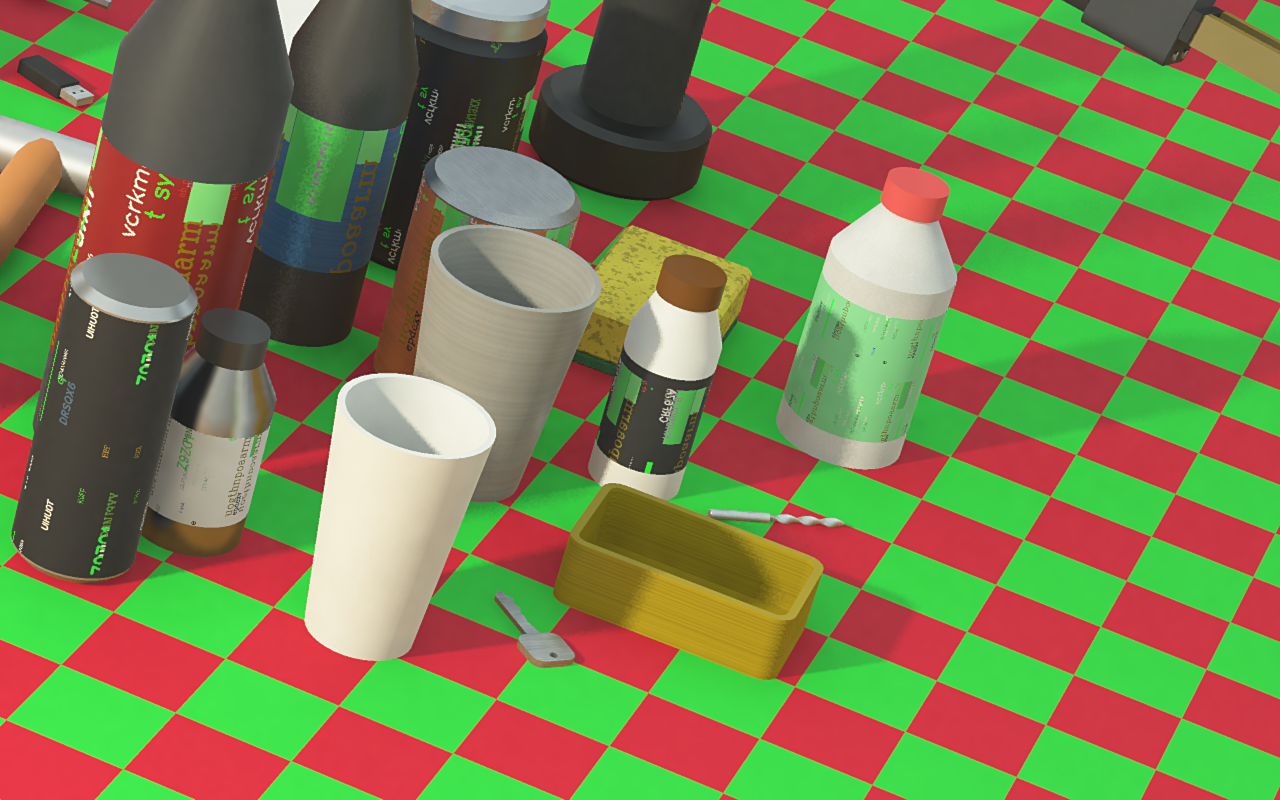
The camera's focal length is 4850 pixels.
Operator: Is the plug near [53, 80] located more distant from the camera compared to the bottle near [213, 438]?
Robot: Yes
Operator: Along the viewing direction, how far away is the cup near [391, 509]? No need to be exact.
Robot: It's about 7 ft away.
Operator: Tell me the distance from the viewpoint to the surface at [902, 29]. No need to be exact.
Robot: Looks like 9 ft.
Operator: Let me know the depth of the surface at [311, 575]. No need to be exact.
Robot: I'd estimate 7 ft.
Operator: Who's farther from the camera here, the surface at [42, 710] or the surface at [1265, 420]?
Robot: The surface at [1265, 420] lies farther out.
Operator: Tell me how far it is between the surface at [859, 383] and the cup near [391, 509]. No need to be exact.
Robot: It's about 1 ft.
